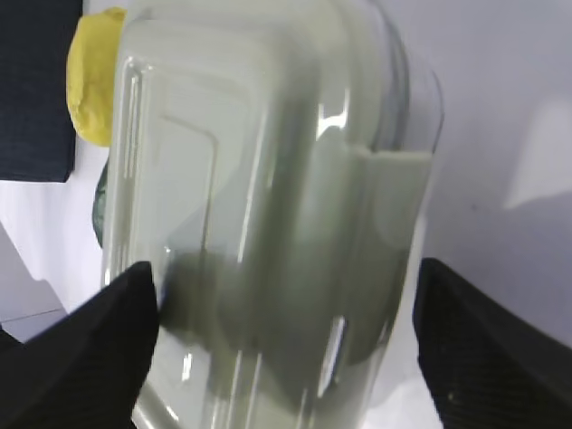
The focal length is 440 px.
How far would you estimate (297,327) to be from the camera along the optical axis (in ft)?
0.30

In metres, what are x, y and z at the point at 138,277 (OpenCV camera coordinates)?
(-0.035, 0.015, 0.105)

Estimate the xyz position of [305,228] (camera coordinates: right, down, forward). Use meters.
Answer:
(0.004, 0.003, 0.086)

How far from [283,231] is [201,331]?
3.9cm

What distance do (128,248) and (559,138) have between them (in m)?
0.12

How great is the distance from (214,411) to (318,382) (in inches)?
1.17

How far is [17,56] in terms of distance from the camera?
0.28m

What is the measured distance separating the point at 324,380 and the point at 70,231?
326mm

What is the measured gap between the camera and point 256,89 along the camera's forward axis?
8.4 cm

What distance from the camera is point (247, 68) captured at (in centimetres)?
8.6

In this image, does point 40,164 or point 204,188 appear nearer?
point 204,188

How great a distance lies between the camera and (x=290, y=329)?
0.09m

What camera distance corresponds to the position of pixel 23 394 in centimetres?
6.5

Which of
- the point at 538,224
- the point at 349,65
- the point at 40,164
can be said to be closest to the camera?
the point at 349,65

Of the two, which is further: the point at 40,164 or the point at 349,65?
the point at 40,164

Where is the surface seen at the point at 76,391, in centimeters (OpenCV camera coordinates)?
(-3.6, 3.0, 7.8)

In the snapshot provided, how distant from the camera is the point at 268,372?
98 millimetres

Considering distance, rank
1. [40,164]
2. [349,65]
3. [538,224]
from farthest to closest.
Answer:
[40,164], [538,224], [349,65]

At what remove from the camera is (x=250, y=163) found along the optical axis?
89 millimetres

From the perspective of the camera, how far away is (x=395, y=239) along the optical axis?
0.309 feet

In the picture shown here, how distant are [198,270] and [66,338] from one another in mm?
34
